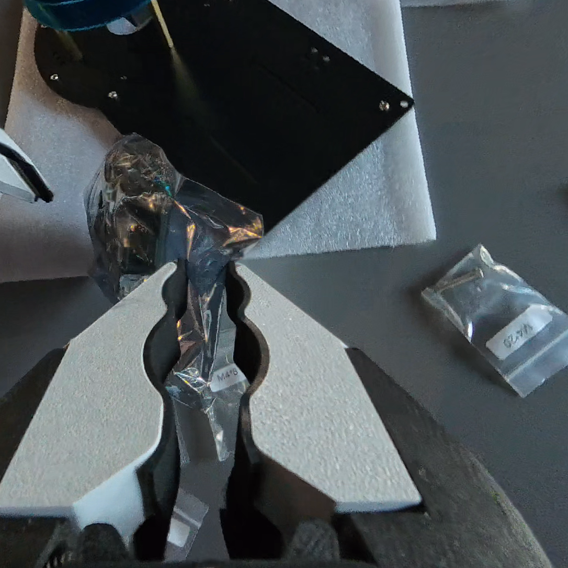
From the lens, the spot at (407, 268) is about 23.1 cm away.
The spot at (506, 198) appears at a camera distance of 23.7 cm.
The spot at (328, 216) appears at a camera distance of 23.9 cm.
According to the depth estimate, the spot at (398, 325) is 22.2 cm from the camera.
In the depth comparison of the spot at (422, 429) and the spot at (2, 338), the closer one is the spot at (422, 429).
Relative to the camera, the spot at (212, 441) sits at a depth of 21.0 cm.
